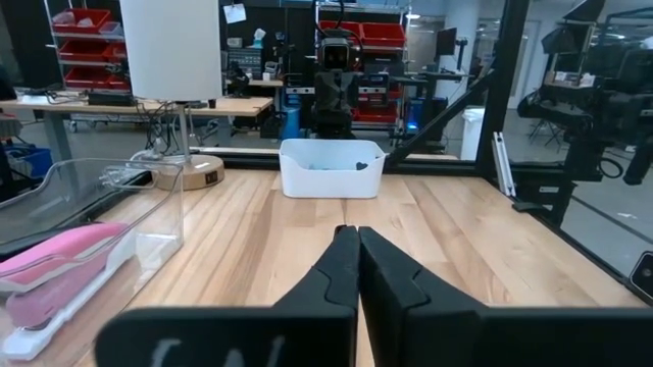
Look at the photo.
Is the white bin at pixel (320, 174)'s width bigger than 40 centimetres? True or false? False
